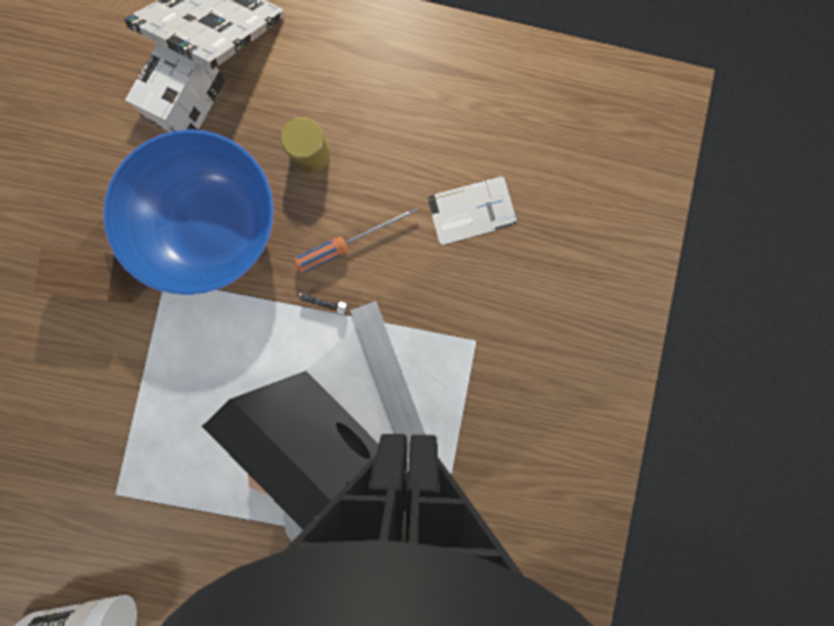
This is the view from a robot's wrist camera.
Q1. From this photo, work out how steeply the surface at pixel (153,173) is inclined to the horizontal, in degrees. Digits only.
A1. 55

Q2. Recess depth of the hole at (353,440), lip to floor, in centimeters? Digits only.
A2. 0.7

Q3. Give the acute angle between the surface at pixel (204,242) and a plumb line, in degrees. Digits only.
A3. 90

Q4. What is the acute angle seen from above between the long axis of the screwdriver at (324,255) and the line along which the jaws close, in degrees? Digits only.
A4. 27

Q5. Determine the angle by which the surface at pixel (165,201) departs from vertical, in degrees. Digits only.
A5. 51

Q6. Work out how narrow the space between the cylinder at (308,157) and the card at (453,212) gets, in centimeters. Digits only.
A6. 11.2

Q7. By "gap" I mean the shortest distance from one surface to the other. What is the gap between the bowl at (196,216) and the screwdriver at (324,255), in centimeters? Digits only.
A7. 3.2

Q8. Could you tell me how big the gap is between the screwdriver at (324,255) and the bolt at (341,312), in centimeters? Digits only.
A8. 2.1

